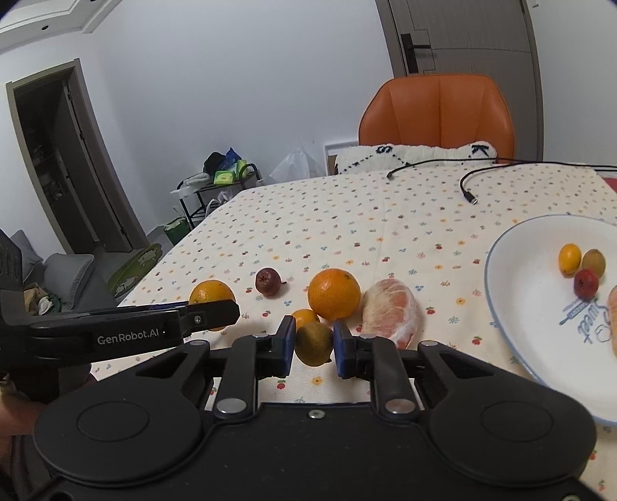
**After rotating the image 180 degrees, does the small greenish-yellow fruit at <314, 343> appear to the left of the orange chair at <437, 116>?**
no

**To stop the dark red fruit at <268, 281> from being pushed sideways into the orange chair at <437, 116>, which side of the dark red fruit at <268, 281> should a stopper go on, left or right, as the camera sees it?**
right

**For a person standing where the camera is and facing the same way, which hand, left or right, is nearer to the white plate at <516, 292>?**
right

**Of the two ends of the x-interval covering the dark red fruit at <268, 281> and the peeled pomelo segment at <391, 314>, which, left or right, is set by the peeled pomelo segment at <391, 314>?**
right

